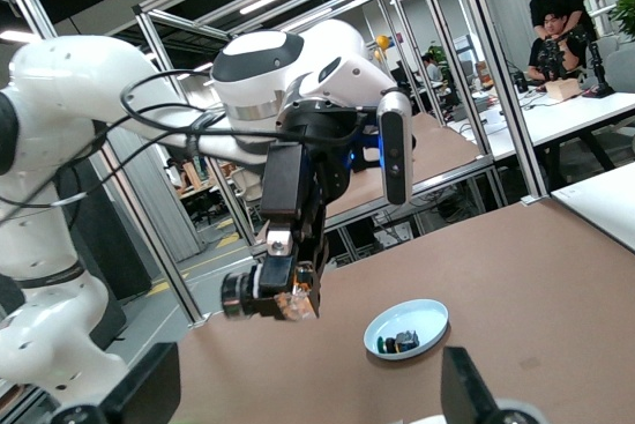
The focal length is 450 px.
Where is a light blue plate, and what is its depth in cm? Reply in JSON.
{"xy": [425, 317], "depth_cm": 93.2}
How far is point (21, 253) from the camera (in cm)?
66.4
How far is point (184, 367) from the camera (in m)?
1.19
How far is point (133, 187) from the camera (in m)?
1.42
